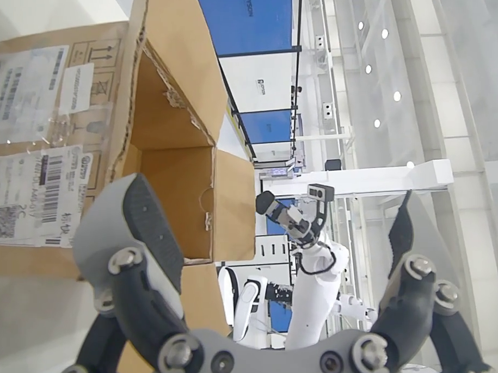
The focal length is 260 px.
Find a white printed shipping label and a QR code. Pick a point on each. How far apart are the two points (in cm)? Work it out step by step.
White printed shipping label: pixel (26, 199), depth ≈ 21.6 cm
QR code: pixel (2, 217), depth ≈ 21.5 cm
Offset across the image ≈ 2.8 cm
Depth offset = 21.6 − 21.5 = 0.1 cm
Total distance = √(offset across the image² + depth offset²) = √(2.8² + 0.1²) = 2.8 cm
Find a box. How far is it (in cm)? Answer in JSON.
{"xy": [74, 110], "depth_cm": 22.3}
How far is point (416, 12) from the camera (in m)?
4.84
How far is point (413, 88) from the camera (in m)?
5.31
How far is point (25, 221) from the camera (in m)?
0.21
